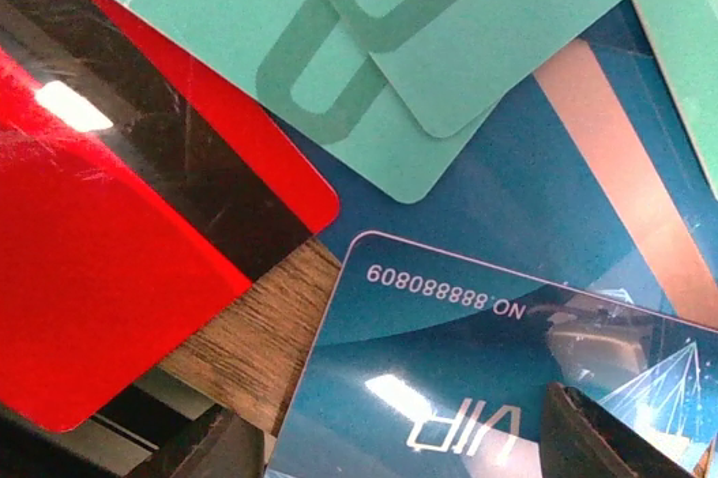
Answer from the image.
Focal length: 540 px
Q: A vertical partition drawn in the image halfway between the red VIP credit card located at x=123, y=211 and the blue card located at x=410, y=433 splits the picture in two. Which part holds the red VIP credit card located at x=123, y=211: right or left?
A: left
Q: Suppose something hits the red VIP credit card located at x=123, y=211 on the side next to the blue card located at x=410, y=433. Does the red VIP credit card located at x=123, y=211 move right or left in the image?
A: left
